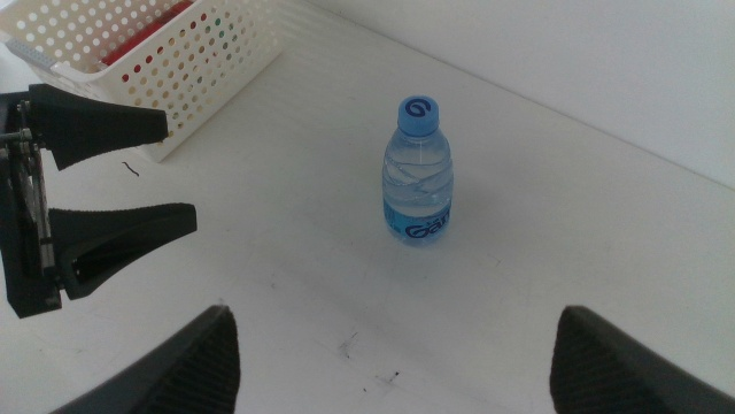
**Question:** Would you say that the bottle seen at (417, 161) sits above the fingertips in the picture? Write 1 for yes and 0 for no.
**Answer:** 1

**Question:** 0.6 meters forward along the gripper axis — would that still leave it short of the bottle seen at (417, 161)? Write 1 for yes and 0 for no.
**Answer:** 0

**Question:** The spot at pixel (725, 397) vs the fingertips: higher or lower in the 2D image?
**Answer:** lower

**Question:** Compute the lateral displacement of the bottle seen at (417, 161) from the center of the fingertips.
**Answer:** right 34 millimeters

